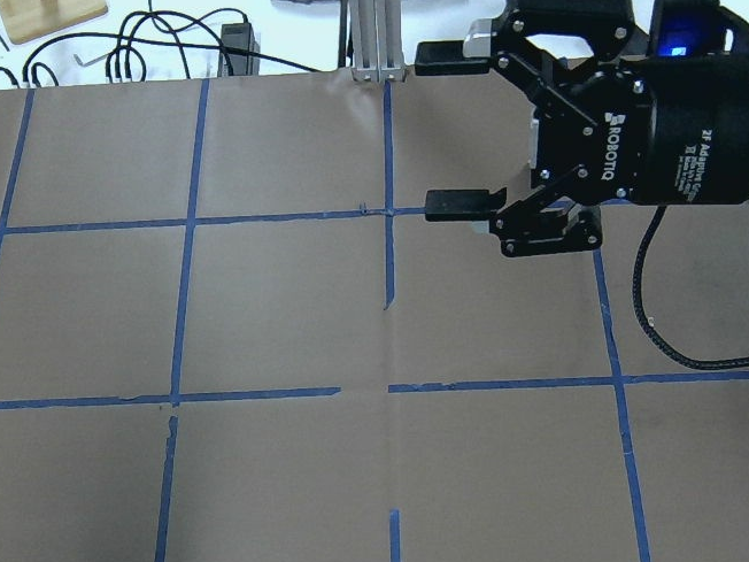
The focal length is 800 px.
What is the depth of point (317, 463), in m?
0.855
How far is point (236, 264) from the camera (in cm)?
96.2
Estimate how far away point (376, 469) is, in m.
0.846
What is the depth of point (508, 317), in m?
0.910
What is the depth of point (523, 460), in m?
0.840
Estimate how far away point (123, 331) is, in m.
0.937
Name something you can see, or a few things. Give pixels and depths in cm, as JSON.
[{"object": "aluminium frame post", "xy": [376, 24], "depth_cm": 98.8}, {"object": "black coiled cables on desk", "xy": [225, 30], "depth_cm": 121.3}]
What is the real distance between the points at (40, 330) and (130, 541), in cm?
29.0
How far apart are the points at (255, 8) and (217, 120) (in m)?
0.307
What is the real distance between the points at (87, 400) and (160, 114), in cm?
42.0
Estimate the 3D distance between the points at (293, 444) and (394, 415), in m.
0.113
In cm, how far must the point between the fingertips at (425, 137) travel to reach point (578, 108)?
8.6
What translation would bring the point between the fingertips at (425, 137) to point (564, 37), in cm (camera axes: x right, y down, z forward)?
6.0, -2.2, -7.4
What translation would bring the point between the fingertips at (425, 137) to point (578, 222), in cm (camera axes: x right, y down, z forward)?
9.2, 4.2, 2.5
